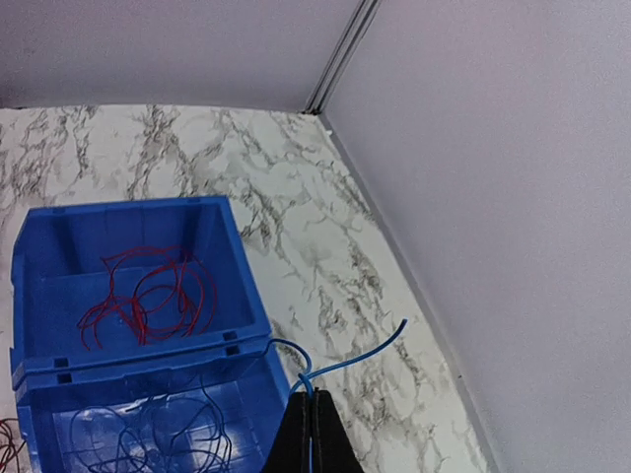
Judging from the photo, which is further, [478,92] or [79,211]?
[478,92]

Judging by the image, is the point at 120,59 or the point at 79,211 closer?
the point at 79,211

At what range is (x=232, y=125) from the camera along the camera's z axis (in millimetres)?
601

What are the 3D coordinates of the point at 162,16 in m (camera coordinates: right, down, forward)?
(-0.257, -0.384, 0.478)

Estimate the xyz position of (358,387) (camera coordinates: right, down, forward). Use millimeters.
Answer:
(64, 193, 395)

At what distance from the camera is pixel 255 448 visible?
302 millimetres

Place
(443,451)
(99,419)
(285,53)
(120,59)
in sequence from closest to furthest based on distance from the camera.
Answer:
(99,419) → (443,451) → (120,59) → (285,53)

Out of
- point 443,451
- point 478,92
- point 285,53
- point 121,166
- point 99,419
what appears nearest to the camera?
point 99,419

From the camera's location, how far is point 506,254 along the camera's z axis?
407mm

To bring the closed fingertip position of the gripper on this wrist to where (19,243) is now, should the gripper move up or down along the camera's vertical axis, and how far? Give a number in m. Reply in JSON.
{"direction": "up", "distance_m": 0.042}

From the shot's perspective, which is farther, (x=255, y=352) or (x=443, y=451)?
(x=443, y=451)

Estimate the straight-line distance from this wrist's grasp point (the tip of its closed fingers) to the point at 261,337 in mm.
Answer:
184

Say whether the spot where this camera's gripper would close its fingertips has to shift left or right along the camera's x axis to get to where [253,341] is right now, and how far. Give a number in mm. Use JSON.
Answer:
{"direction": "left", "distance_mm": 45}

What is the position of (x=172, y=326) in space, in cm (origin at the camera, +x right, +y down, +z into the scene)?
(-14.9, 10.2, 34.5)

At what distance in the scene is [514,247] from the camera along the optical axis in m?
0.396

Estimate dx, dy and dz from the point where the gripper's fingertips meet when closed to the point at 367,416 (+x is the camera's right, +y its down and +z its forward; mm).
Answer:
(72, 173, 280)

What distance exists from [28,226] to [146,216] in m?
0.122

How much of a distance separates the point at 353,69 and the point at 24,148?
0.643 metres

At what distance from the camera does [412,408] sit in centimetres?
40.1

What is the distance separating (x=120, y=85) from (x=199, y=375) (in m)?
0.571

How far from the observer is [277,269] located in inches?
17.93

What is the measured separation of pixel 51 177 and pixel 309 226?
0.400 meters

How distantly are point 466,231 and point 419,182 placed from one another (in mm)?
121

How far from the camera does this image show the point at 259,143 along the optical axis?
0.600m

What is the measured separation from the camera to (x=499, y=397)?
1.340 feet

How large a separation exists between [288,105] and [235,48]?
21.1 centimetres

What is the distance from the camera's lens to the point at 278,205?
0.525 metres
